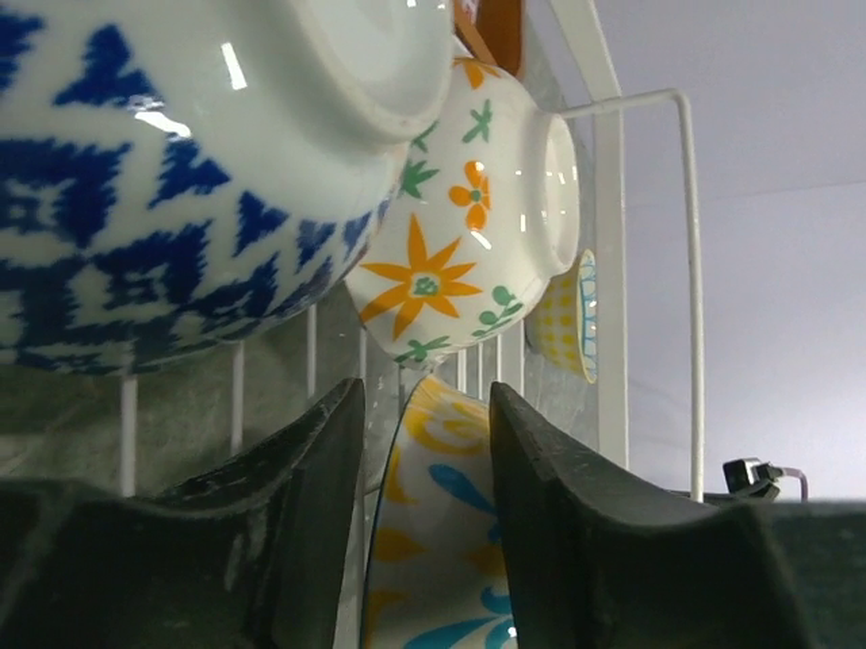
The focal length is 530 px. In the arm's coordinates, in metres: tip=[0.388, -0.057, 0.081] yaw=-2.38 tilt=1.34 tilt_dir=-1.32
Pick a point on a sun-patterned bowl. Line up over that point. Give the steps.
Sun-patterned bowl: pixel (437, 584)
Where the gripper would land: (429, 394)
Gap right in the image ≈ -0.021 m
Gap up in the image ≈ -0.044 m
Image right, in the arm's axes = (cos(yaw), sin(yaw)) = (cos(-2.38), sin(-2.38)) = (-0.724, -0.690)
Image up, in the arm's axes = (-sin(yaw), cos(yaw)) = (0.690, -0.724)
Move = gap right × image right + gap up × image up = -0.021 × (-0.724, -0.690) + (-0.044) × (0.690, -0.724) = (-0.015, 0.046) m
New position = tip + move = (0.388, -0.057) + (-0.015, 0.046) = (0.373, -0.011) m
Length of the move = √((-0.015)² + 0.046²) = 0.048 m
Lined up before moving (within 0.02 m)? 0.048 ≥ 0.02, so no
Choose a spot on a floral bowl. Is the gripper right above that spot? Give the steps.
Floral bowl: pixel (482, 226)
Where the gripper would land: (429, 394)
Gap right in the image ≈ 0.002 m
Gap up in the image ≈ 0.047 m
Image right, in the arm's axes = (cos(yaw), sin(yaw)) = (cos(-2.38), sin(-2.38)) = (-0.724, -0.690)
Image up, in the arm's axes = (-sin(yaw), cos(yaw)) = (0.690, -0.724)
Move = gap right × image right + gap up × image up = 0.002 × (-0.724, -0.690) + 0.047 × (0.690, -0.724) = (0.031, -0.035) m
New position = tip + move = (0.388, -0.057) + (0.031, -0.035) = (0.419, -0.092) m
Length of the move = √(0.031² + (-0.035)²) = 0.047 m
Lined up (within 0.02 m)? 0.047 ≥ 0.02, so no
